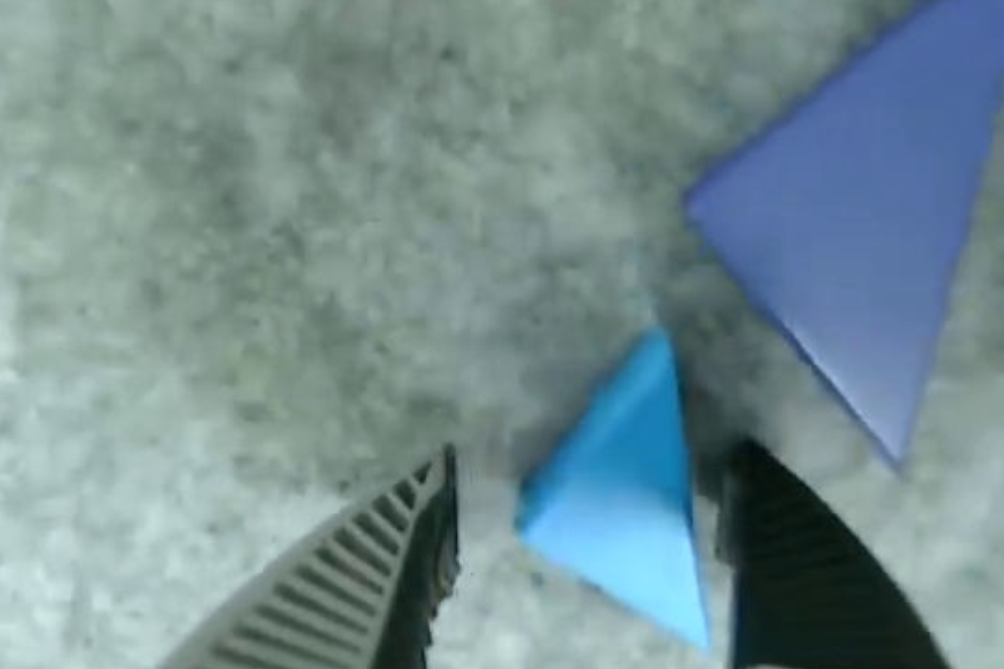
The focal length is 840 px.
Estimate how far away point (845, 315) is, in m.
0.106
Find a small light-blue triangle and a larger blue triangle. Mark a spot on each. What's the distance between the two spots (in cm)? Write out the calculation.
Small light-blue triangle: pixel (623, 501), depth ≈ 10.9 cm
Larger blue triangle: pixel (878, 215), depth ≈ 10.2 cm
Gap in the image plane ≈ 4.7 cm
Depth gap = 10.9 − 10.2 = 0.7 cm
Total distance = √(gap in the image plane² + depth gap²) = √(4.7² + 0.7²) = 4.8 cm
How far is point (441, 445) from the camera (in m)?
0.114
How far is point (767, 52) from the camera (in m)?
0.098
